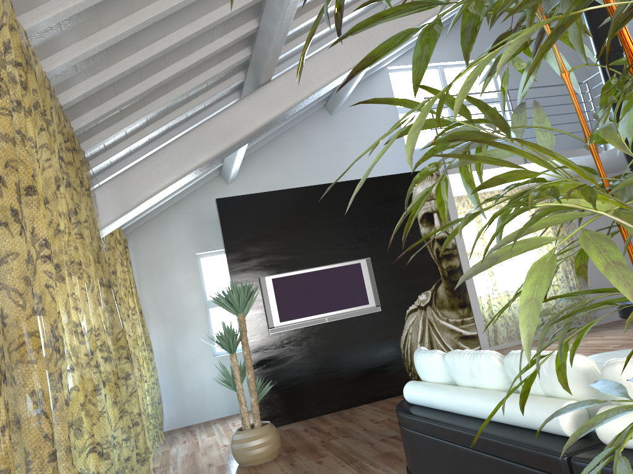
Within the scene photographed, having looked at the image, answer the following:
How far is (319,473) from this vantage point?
3.89m

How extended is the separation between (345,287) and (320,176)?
2.56 metres

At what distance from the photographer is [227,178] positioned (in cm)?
779

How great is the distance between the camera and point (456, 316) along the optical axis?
667 cm

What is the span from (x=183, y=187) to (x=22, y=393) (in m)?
4.61

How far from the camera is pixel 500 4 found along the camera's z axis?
792 millimetres

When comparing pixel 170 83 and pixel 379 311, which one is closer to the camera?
pixel 170 83

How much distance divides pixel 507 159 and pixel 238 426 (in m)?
4.81

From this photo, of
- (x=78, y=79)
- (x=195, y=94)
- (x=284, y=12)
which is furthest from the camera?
(x=195, y=94)

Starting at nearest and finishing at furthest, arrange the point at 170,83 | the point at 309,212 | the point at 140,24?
the point at 140,24, the point at 170,83, the point at 309,212

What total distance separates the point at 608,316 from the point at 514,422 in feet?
26.8

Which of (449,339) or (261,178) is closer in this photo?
(449,339)

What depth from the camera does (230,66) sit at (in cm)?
459

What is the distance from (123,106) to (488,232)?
1184cm

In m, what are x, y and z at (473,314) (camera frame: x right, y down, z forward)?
(1.93, 0.95, 6.73)

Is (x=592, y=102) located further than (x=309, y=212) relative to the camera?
Yes

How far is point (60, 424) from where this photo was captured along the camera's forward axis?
8.91 metres

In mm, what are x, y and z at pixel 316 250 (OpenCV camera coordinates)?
(4, 162, 6393)

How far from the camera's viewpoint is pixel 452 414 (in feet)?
8.56

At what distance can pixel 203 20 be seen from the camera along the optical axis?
3.67 m

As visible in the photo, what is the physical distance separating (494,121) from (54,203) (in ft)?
38.4

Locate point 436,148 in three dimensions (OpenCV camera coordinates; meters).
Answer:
(0.21, -0.15, 0.95)

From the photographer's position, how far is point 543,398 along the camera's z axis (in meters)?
2.01
